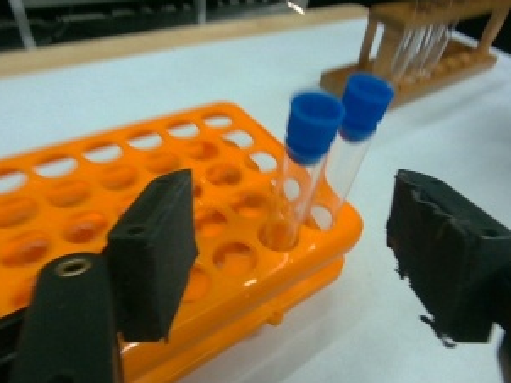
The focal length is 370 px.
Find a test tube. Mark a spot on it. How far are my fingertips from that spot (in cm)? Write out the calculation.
Where the fingertips would meet: pixel (290, 209), depth: about 11.4 cm
Test tube: pixel (317, 109), depth: about 11.2 cm
Forward = object depth - fingertip depth = 11.2 - 11.4 = -0.2 cm
Right of the fingertips: about 0.8 cm
Down from the fingertips: about -3.1 cm
Straight-line distance = sqrt(forward^2 + right^2 + down^2) = sqrt((-0.2)^2 + 0.8^2 + (-3.1)^2) = 3.2 cm
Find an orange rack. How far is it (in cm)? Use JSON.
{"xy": [26, 209], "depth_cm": 15.7}
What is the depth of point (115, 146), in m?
0.20
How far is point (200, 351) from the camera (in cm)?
14.7
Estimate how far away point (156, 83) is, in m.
0.34
